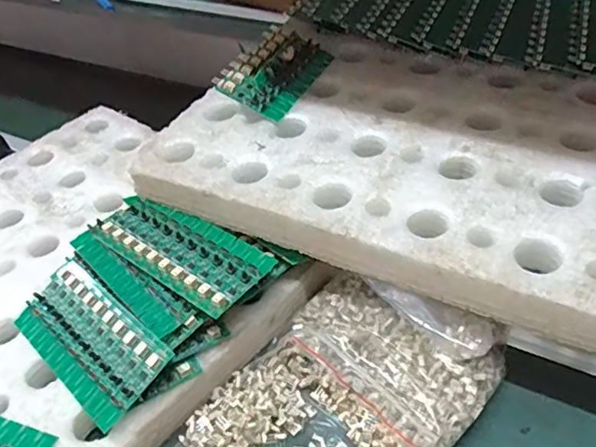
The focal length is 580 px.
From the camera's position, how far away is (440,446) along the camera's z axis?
0.354 m

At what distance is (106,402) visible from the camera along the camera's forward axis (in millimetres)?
367

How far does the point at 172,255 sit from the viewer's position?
42.1cm

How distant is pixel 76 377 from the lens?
0.388 metres

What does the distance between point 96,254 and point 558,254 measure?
33.3cm

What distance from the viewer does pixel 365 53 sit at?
0.540m

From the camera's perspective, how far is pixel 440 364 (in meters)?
0.383

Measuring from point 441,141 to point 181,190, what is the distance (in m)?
0.202

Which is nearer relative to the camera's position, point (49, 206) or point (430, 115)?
point (430, 115)

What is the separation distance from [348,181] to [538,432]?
0.209m

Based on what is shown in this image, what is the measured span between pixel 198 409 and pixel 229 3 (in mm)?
900

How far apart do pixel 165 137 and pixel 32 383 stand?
21.7 cm

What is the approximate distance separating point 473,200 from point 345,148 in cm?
10.8

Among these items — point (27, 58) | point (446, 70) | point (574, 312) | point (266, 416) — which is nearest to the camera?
point (574, 312)

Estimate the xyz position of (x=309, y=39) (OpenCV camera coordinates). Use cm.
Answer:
(1.1, -17.5, 54.6)

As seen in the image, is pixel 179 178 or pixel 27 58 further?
pixel 27 58

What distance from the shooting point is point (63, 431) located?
0.367m

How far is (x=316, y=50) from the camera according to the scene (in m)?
0.535

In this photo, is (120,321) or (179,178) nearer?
(120,321)

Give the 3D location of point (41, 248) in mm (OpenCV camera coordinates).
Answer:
(-224, 22, 502)

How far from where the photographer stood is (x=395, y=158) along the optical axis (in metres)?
0.427

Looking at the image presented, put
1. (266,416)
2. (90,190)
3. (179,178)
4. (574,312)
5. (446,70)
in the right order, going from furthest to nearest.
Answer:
(90,190)
(446,70)
(179,178)
(266,416)
(574,312)

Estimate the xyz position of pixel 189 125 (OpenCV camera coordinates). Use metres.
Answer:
(-0.093, -0.084, 0.493)
